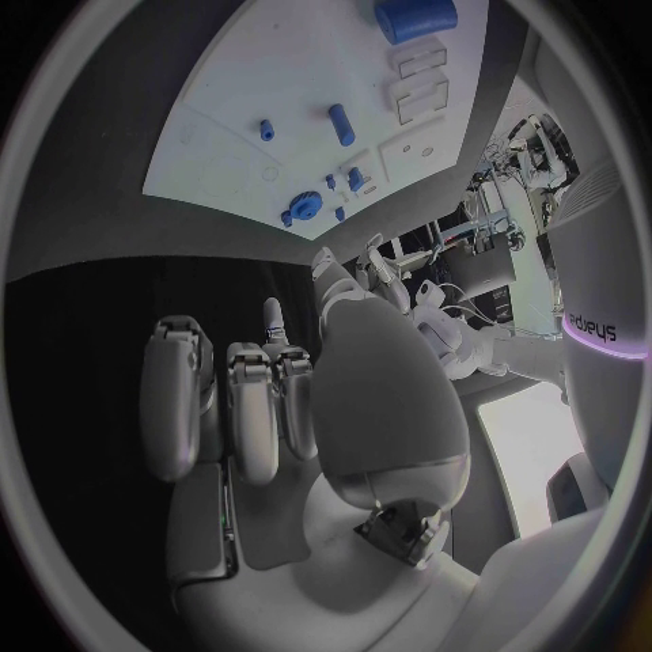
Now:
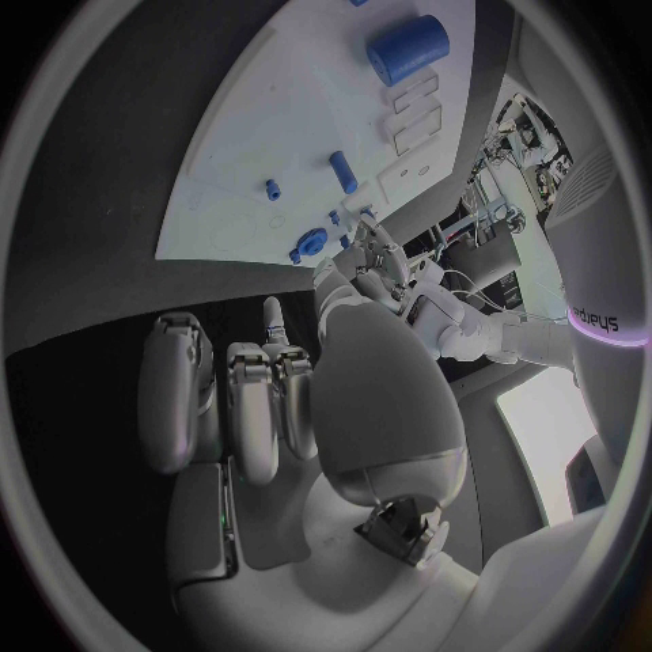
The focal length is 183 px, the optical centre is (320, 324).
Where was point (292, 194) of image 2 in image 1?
[287, 143]
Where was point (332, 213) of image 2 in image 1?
[328, 177]
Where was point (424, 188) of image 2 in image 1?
[426, 173]
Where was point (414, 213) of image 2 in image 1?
[414, 201]
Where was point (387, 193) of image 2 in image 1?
[388, 169]
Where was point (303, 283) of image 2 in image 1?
[295, 254]
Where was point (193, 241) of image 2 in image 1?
[182, 179]
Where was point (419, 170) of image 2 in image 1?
[422, 150]
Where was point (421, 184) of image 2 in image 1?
[424, 167]
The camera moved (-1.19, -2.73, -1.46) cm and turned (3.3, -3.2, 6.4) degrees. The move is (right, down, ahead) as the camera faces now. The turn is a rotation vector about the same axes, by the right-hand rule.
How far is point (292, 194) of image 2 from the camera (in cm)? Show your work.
In image 1: (287, 143)
Lens distortion: too large to triangulate
Depth ~ 18.6 cm
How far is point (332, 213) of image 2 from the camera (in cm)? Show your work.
In image 1: (328, 177)
Lens distortion: too large to triangulate
Depth ~ 27.9 cm
